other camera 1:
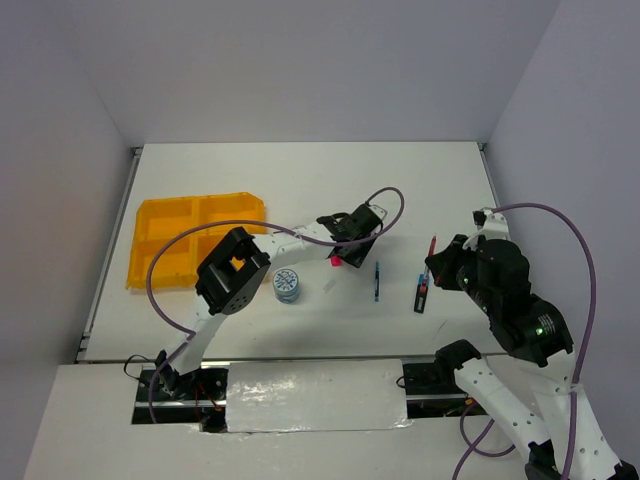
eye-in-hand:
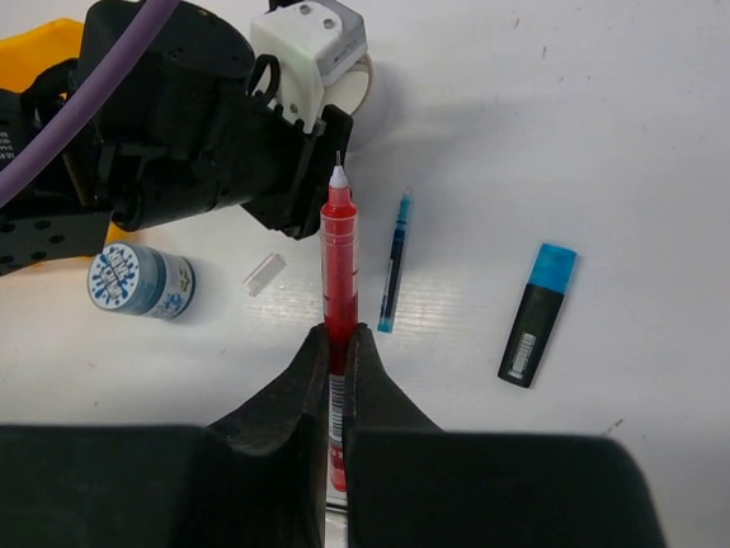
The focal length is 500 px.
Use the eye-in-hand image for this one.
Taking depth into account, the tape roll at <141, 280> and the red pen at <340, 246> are three hundred forty-seven millimetres apart.
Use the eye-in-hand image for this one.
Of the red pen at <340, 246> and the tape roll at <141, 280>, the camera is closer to the red pen.
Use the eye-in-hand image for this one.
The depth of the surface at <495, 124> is four hundred four millimetres.
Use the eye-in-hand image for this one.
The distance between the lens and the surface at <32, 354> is five hundred forty-four millimetres.
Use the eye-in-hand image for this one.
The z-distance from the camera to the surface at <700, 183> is three hundred forty-six millimetres.
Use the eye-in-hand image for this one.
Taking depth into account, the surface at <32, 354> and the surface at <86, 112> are four hundred eighty-two millimetres apart.
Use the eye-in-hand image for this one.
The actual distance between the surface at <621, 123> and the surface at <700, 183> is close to sixty-nine millimetres.
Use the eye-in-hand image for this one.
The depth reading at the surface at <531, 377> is three hundred fifty-six millimetres.
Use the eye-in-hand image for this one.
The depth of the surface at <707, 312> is three hundred thirty-three millimetres.
